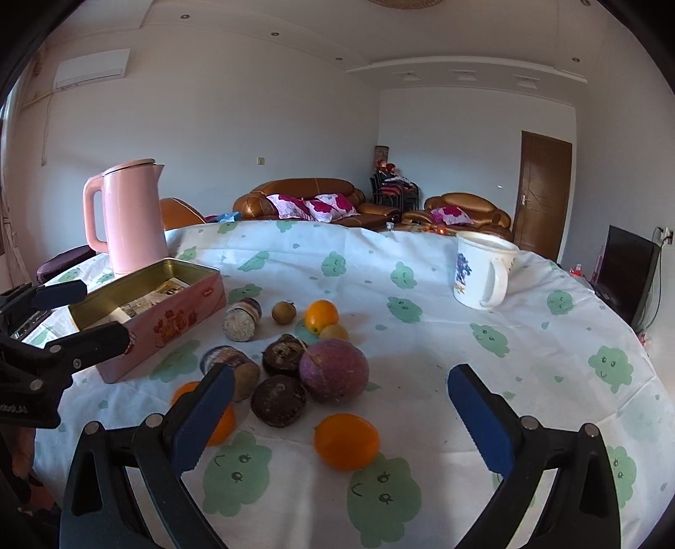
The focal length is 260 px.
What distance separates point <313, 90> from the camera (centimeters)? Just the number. 282.6
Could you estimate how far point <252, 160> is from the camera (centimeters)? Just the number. 260.4
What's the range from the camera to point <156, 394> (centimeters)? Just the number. 16.9
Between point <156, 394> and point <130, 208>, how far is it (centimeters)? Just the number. 38.3
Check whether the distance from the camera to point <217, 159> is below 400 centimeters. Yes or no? yes
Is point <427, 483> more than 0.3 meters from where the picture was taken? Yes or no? no
